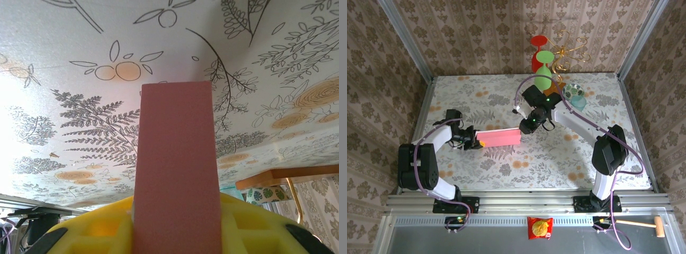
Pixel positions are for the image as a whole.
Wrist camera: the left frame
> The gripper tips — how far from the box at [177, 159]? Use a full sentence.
The gap between the jaw tips and the box at [177, 159] is about 0.033 metres.
